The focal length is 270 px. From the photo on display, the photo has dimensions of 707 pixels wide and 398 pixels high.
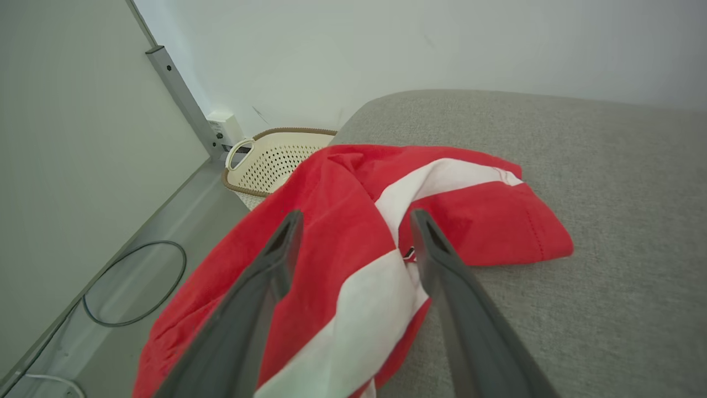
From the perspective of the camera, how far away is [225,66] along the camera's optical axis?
61.6 cm

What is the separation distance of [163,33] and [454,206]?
76.6cm

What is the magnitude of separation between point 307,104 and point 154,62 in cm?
33.0

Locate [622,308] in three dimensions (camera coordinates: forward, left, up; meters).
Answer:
(0.113, -0.121, -0.052)

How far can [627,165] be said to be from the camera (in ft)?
0.55

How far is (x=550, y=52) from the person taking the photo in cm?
37.9

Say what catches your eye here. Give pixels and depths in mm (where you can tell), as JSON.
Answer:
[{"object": "garment", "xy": [342, 221]}, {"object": "white wall", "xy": [415, 45], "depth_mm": 442}]

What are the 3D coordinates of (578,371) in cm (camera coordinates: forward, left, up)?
(10.3, -9.1, -7.2)

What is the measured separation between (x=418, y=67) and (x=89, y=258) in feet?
2.39

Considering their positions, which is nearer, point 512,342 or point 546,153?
point 512,342

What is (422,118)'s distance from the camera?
0.27 meters

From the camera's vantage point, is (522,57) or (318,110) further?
(318,110)

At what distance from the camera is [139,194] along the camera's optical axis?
0.59 meters

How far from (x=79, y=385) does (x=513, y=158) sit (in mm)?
690

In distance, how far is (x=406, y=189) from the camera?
13.1cm

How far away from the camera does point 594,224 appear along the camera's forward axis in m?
0.14

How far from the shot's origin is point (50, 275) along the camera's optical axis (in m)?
0.46

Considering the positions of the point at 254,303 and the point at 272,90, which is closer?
the point at 254,303
